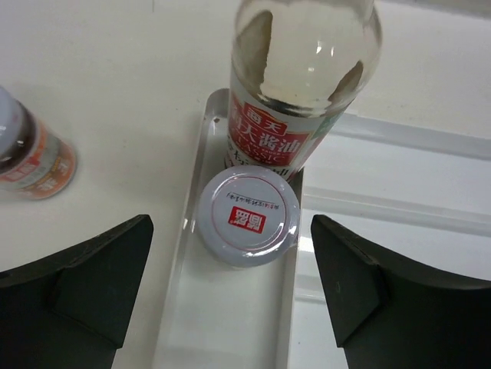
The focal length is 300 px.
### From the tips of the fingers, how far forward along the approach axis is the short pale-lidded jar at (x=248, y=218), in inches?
0.6 inches

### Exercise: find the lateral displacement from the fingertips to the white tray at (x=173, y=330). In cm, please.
left 4.9 centimeters

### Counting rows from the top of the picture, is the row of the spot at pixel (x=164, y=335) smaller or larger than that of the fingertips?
larger

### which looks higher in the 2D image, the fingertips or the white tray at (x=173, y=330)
the fingertips

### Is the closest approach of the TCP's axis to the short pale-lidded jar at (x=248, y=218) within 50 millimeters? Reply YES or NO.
YES

